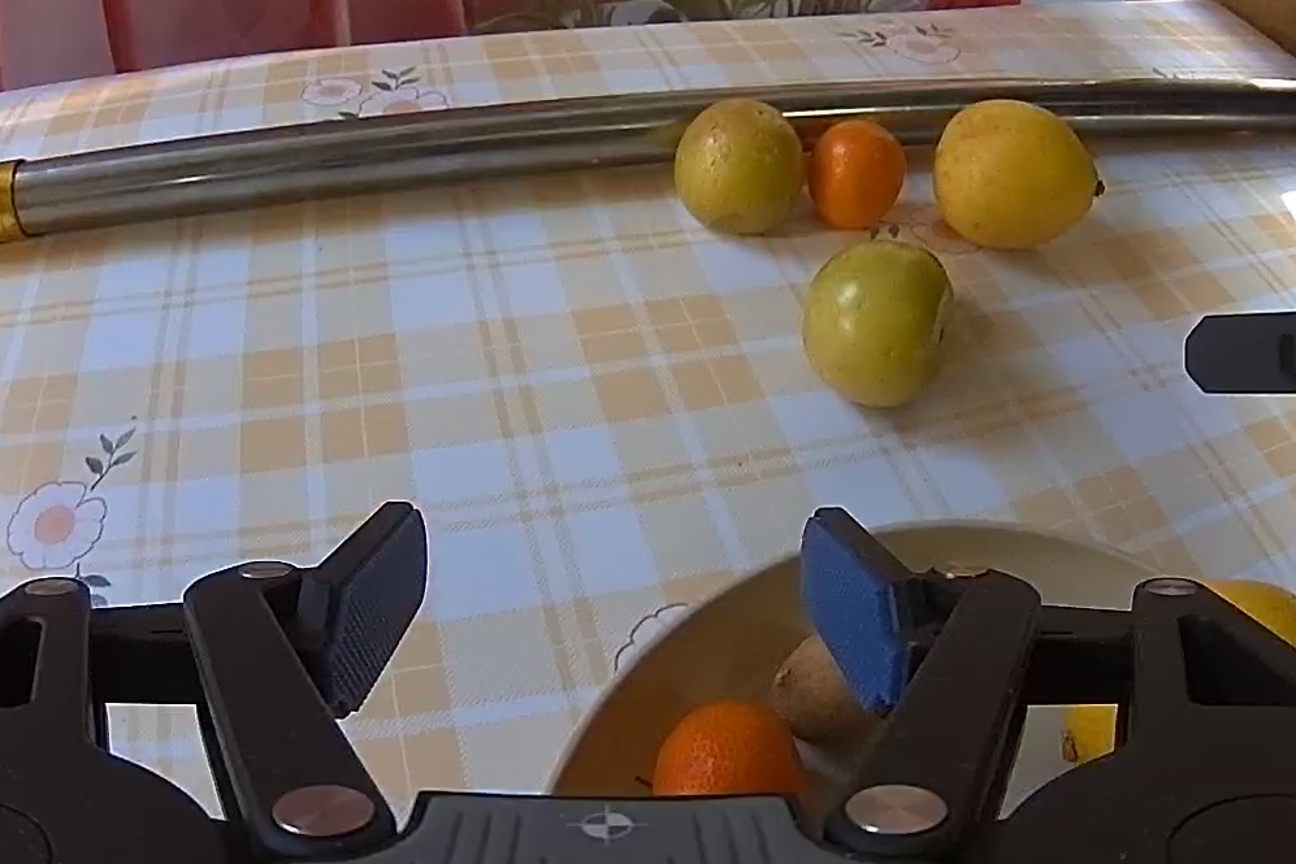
1. Plotting raw top-origin pixel (x, y) centers on a standard y-up chart, which point sits nearer the chart's top, the yellow-green citrus at x=736, y=165 or the green citrus at x=879, y=320?
The green citrus
2. If the photo were rotated 90 degrees clockwise, which would be further left: the brownish fruit at x=814, y=690 or the green citrus at x=879, y=320?
The brownish fruit
